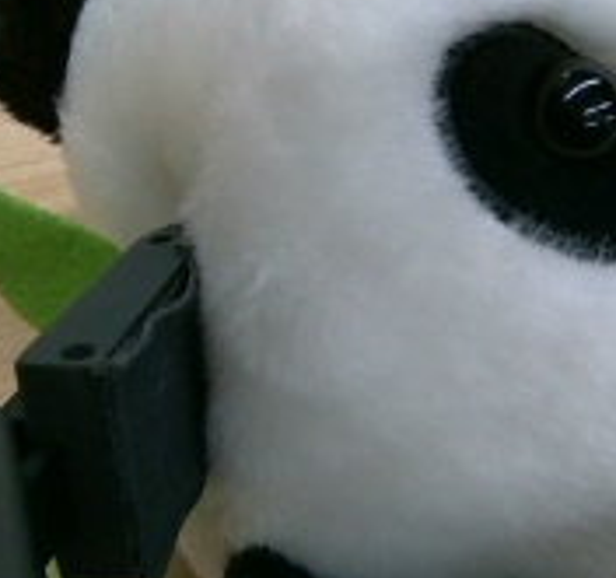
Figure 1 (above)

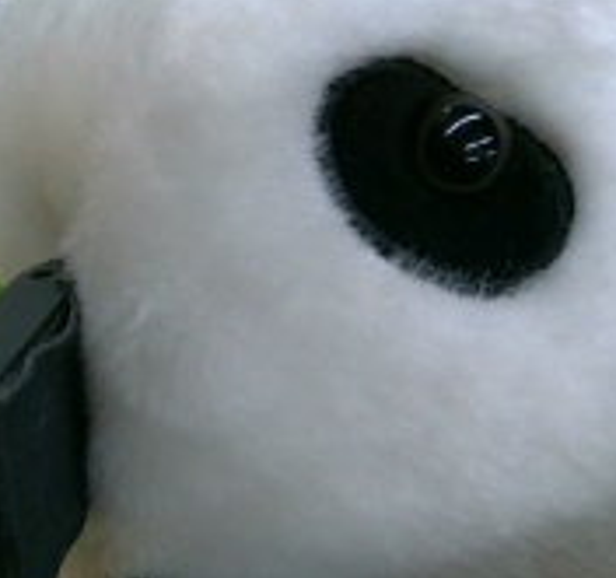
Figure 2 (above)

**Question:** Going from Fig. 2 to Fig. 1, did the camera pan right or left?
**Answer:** left

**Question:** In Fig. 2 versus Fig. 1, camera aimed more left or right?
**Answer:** right

